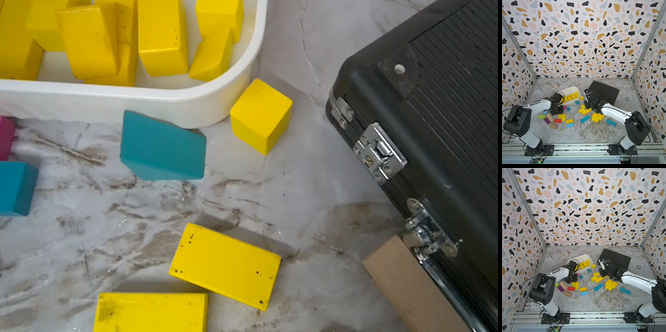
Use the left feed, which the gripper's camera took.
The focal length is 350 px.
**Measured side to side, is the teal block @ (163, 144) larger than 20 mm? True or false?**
true

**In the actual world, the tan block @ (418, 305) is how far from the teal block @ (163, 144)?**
roughly 17.4 cm

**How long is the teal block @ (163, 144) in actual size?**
I'd put the teal block @ (163, 144) at 5.6 cm.

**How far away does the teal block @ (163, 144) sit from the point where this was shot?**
Maybe 21.9 cm.

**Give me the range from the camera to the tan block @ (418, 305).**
It's about 20.1 cm away.

